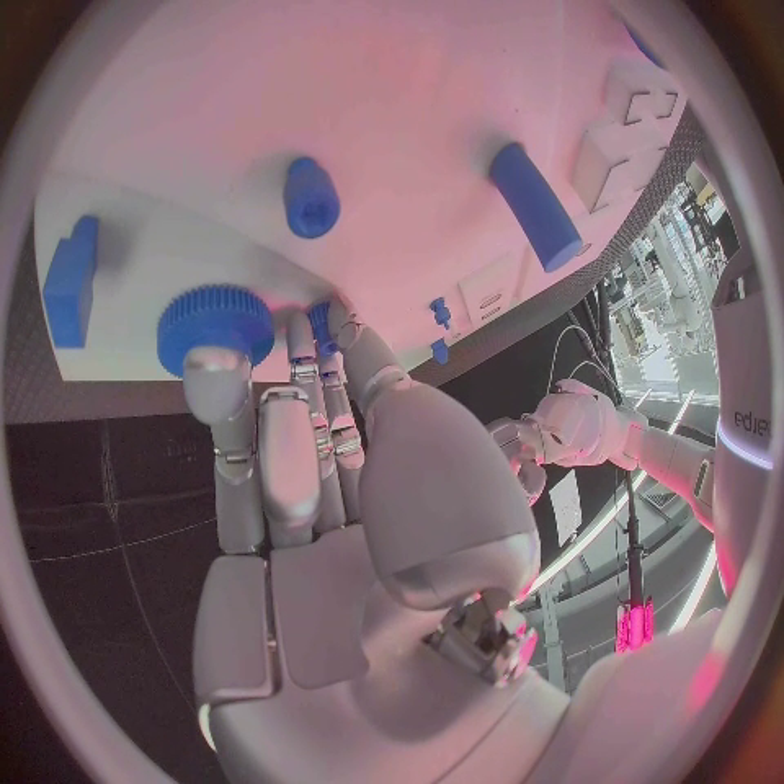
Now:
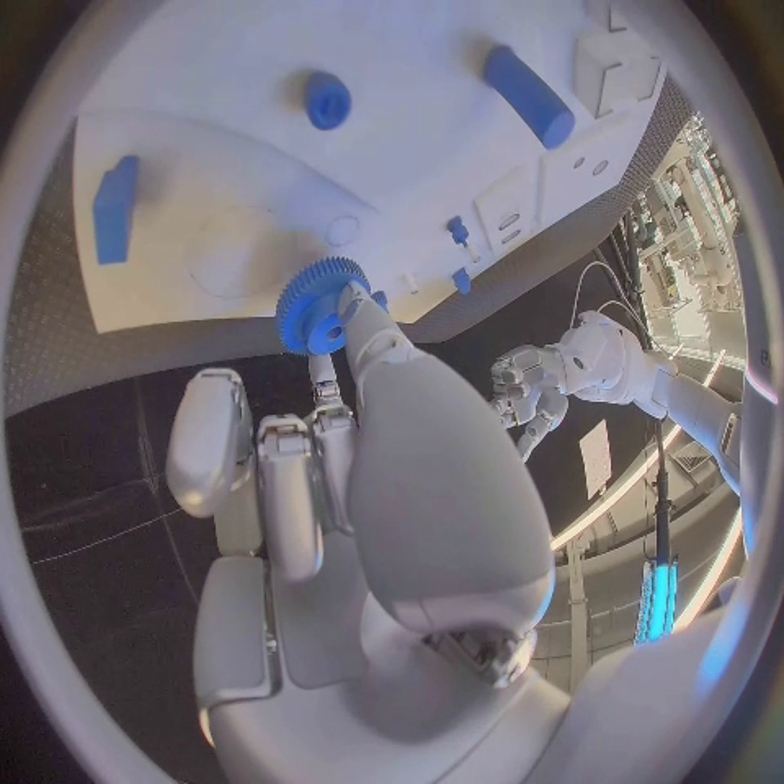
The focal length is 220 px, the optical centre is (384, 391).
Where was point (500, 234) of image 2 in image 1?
[481, 311]
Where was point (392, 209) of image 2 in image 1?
[375, 293]
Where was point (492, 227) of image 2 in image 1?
[474, 306]
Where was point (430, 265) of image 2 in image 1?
[408, 338]
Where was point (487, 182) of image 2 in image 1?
[473, 266]
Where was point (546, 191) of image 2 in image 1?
[529, 273]
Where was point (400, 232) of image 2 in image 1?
[381, 312]
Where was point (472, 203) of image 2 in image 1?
[456, 285]
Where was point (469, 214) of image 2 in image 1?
[452, 294]
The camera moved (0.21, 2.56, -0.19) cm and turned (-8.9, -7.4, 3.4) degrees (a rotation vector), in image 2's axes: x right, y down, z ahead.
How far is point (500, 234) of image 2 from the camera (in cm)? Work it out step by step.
In image 1: (481, 311)
Lens distortion: too large to triangulate
Depth ≈ 19.2 cm
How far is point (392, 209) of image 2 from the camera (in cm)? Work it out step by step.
In image 1: (375, 293)
Lens distortion: too large to triangulate
Depth ≈ 12.5 cm
